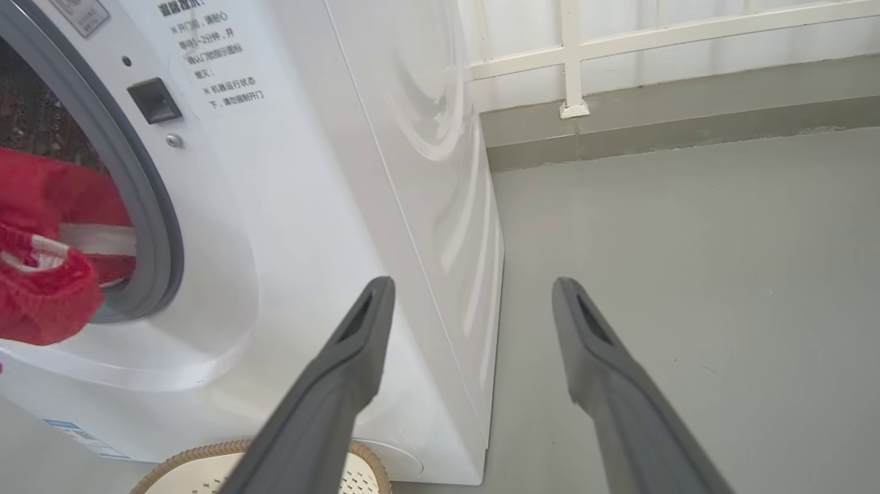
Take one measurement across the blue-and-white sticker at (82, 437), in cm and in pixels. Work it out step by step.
Physical span ≈ 10.5 cm
Edges: (54, 420), (118, 458)
Span in the image = √((118 − 54)² + (458 − 420)²) = 74 px
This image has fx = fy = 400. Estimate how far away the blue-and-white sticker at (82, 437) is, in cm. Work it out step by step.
Distance = focal length × physical span / span in the image = 400 × 10.5 / 74 = 56.8 cm
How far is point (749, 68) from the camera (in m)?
1.102
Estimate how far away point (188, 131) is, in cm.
22.4
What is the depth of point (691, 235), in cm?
72.0
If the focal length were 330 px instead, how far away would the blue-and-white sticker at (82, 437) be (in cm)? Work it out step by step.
Distance = focal length × physical span / span in the image = 330 × 10.5 / 74 = 46.8 cm
